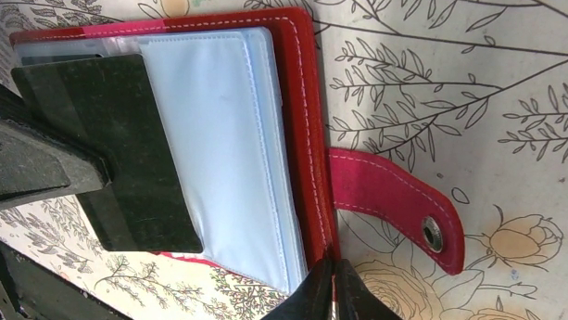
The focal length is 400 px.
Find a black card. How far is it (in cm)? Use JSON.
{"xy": [90, 94], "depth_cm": 15.1}
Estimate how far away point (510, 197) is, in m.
0.11
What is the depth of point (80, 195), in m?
0.18
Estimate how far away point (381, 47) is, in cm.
10.8
